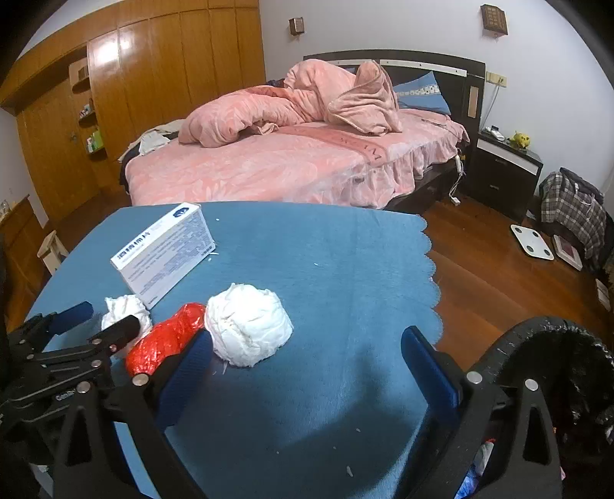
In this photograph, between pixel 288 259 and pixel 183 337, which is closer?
pixel 183 337

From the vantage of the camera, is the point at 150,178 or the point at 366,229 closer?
the point at 366,229

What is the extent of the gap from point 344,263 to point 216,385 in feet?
0.499

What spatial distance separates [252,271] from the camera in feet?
0.720

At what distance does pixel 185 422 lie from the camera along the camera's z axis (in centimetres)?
11.6

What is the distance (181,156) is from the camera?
0.767 meters

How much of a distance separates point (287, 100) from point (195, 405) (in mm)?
1153

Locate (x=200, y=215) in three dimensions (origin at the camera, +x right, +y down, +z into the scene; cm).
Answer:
(-10.7, -4.6, 21.5)

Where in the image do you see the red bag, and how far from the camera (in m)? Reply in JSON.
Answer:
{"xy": [165, 341], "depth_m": 0.124}

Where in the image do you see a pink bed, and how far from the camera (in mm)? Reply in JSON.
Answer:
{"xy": [288, 153], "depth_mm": 636}

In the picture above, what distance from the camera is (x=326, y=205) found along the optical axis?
0.299 m

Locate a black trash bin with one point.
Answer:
(556,364)

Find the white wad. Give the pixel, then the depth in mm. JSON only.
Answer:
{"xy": [250, 326], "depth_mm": 136}

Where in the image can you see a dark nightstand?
[503,169]

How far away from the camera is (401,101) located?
1.304 meters

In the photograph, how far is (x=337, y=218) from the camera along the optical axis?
0.905 feet

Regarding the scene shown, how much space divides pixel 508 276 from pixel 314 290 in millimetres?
1108

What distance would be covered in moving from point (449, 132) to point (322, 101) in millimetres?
797

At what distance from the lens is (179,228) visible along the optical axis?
0.198 metres

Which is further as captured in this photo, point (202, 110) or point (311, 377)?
point (202, 110)

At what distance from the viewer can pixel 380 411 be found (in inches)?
4.74

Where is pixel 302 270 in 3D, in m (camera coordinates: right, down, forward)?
(-0.004, 0.007, 0.217)
